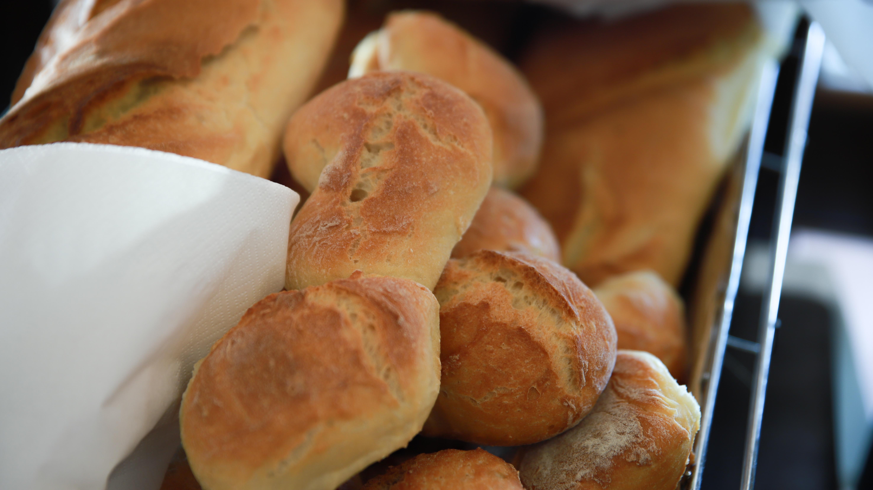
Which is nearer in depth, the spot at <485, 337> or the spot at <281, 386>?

The spot at <281, 386>.

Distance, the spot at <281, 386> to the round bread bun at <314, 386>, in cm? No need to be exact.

1cm.

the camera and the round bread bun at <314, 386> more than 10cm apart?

Yes.

